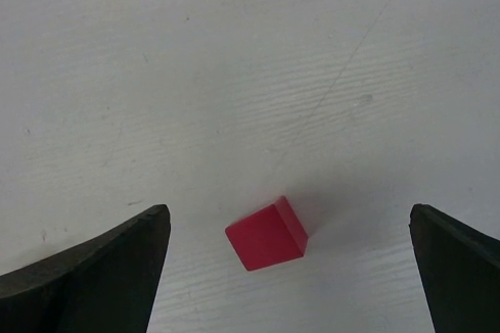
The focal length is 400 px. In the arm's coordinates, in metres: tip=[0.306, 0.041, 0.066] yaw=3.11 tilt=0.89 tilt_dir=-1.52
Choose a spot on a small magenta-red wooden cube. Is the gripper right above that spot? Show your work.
Small magenta-red wooden cube: at (270, 237)
Going straight down, the gripper lands at: (308, 189)
Error right in the picture ≈ -0.017 m
Error up in the picture ≈ -0.022 m
Picture right, in the arm's axes = (cos(yaw), sin(yaw)) = (cos(3.11), sin(3.11)) = (-1.000, 0.032)
Picture up, in the arm's axes = (-sin(yaw), cos(yaw)) = (-0.032, -1.000)
Move = error right * picture right + error up * picture up = -0.017 * (-1.000, 0.032) + (-0.022) * (-0.032, -1.000) = (0.018, 0.021) m
Goal = tip + move = (0.306, 0.041) + (0.018, 0.021) = (0.324, 0.062) m
Length of the move = sqrt(0.018^2 + 0.021^2) = 0.028 m
Lined up (within 0.02 m)? 0.028 >= 0.02, so no
